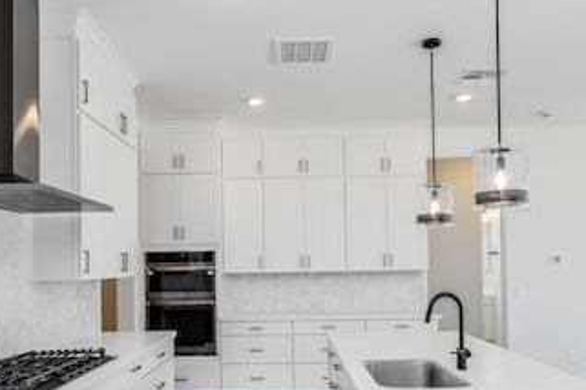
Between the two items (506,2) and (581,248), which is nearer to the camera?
(506,2)

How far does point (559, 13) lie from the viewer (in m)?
3.31

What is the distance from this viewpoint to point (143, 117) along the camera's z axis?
5.23 meters

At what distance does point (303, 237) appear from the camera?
5.44 m

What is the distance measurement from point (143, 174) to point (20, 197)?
2.84 m

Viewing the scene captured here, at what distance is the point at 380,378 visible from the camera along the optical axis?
267 centimetres

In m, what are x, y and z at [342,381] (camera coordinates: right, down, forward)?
(0.27, 1.03, 2.68)

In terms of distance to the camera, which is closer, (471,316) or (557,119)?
(557,119)

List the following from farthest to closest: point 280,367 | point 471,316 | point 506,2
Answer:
point 471,316
point 280,367
point 506,2

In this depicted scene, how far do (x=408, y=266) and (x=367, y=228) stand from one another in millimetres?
590

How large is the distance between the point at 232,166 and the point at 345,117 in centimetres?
128

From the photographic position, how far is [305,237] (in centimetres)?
544

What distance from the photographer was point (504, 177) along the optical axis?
267 cm

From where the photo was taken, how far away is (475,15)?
10.8ft

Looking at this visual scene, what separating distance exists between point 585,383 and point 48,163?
2.97m

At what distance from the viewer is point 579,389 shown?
1981 mm

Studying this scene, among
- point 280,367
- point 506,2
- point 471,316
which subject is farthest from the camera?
point 471,316

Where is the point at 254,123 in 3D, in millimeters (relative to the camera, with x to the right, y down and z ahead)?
(-407, -710, 5482)

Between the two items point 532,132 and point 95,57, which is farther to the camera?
point 532,132

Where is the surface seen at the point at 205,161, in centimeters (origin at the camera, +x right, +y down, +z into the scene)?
(-91, -31, 534)

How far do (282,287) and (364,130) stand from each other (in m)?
1.92

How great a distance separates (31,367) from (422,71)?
11.2 ft

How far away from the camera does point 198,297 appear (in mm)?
5141
